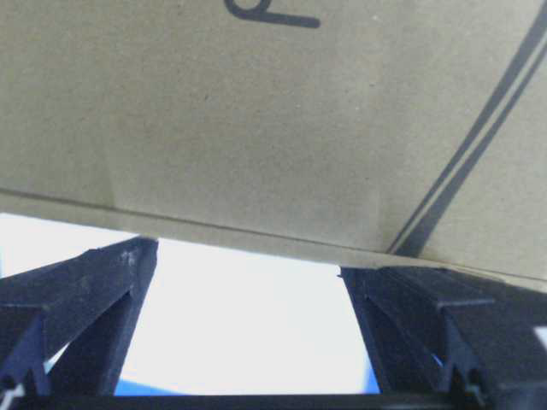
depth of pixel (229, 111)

0.114 meters.

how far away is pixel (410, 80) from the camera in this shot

0.110 meters.

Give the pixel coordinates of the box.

(257, 112)

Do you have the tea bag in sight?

No.

